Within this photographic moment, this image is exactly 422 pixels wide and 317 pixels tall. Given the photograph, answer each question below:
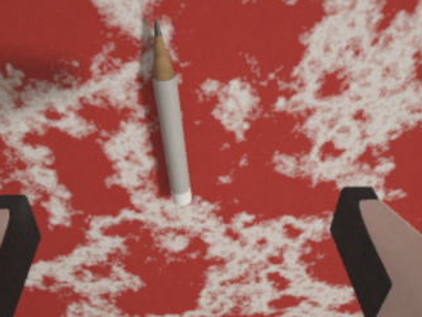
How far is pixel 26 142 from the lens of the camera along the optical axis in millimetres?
189

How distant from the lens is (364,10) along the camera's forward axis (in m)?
0.168

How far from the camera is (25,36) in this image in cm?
15.7

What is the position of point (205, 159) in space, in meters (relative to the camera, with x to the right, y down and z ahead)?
(-0.003, 0.000, 0.208)

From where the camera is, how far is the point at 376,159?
0.221 meters

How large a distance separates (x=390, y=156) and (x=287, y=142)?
0.197 feet

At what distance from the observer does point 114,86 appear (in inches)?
6.93

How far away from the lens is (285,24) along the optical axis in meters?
0.167

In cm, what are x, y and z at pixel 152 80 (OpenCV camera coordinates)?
(-2.6, -3.5, 17.6)

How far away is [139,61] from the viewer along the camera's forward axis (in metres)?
0.170

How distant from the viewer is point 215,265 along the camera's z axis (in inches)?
10.42
